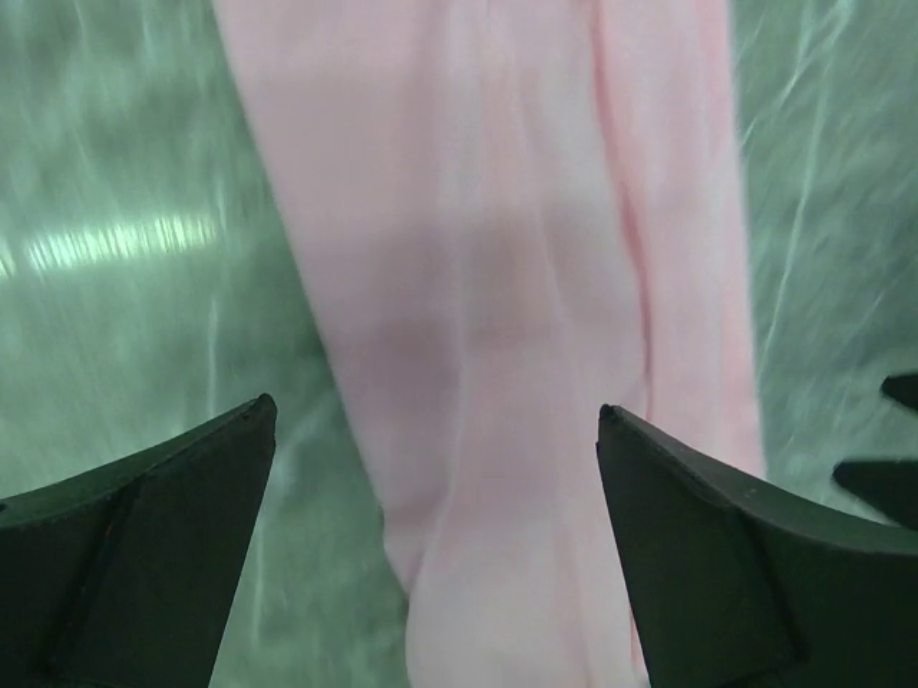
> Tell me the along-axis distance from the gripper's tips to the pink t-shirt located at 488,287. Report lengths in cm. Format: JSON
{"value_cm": 10.5}
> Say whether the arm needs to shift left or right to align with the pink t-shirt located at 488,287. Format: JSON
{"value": "right"}
